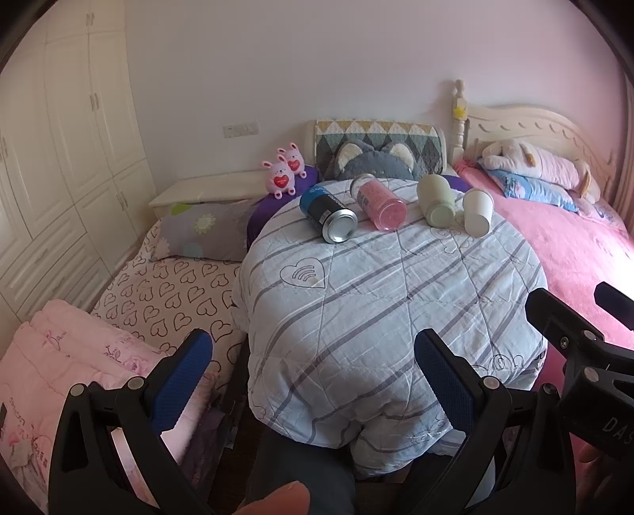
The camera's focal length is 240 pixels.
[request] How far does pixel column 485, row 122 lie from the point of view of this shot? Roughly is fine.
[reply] 987 millimeters.
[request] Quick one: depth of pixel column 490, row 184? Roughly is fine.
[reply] 969 millimeters.
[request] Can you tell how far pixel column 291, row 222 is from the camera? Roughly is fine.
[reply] 476 millimeters.
